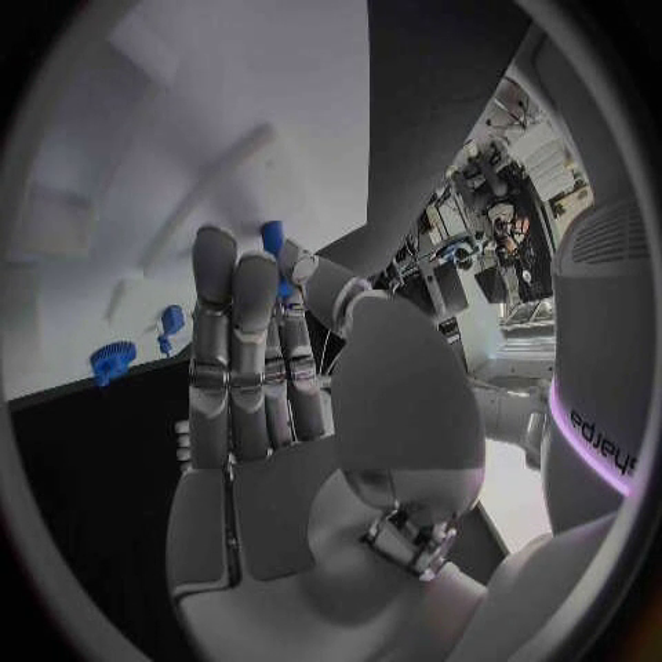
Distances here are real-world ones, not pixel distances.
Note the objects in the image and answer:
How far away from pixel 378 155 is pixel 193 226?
13.3 centimetres

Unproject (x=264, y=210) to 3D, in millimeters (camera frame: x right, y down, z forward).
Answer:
(-41, -65, 112)

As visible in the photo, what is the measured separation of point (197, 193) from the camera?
7.2 centimetres

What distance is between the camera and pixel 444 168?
151 mm

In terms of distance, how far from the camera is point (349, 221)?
0.190 meters

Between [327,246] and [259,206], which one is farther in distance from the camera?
[327,246]

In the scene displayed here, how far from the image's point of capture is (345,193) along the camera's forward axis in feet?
0.457

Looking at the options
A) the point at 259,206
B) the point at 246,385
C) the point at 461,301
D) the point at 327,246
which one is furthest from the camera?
the point at 461,301

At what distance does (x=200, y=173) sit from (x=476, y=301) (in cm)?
397.1

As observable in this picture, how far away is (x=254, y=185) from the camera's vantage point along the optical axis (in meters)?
0.089

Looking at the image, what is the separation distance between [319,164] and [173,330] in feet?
0.539

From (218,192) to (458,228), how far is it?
3518mm

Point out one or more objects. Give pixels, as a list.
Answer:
- gear (111, 362)

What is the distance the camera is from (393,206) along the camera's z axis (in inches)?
7.98

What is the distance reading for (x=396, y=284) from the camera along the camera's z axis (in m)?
1.176

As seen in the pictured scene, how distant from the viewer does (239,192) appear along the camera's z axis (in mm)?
87

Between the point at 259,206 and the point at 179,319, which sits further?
the point at 179,319

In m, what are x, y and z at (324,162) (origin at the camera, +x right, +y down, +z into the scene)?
(0.000, -0.084, 0.098)
